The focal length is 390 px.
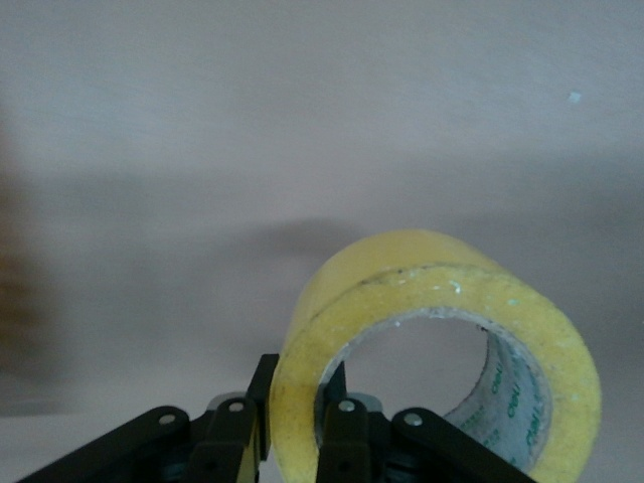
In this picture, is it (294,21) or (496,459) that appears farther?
(294,21)

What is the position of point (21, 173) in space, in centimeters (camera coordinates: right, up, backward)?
(-20.6, 4.9, -26.2)

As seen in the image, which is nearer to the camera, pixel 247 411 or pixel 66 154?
pixel 247 411

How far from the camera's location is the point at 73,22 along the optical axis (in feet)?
0.786

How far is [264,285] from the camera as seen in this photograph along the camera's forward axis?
0.932ft

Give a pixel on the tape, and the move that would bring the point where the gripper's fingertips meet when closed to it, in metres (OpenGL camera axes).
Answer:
(433, 332), offset (0.092, -0.004, -0.131)

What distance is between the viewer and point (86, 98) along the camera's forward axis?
251 mm

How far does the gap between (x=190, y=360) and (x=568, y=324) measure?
0.856ft

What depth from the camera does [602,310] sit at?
292mm

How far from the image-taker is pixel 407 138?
0.850ft

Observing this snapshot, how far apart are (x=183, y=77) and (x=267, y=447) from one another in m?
0.223

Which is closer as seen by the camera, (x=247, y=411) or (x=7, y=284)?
(x=247, y=411)

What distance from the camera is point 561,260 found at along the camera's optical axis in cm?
28.2

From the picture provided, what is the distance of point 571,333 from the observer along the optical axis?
0.121m

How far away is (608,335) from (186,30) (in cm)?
37.0

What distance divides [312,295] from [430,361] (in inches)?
7.56

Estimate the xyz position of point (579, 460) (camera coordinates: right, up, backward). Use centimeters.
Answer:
(8.7, -7.3, -13.2)

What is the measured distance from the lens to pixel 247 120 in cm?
25.5
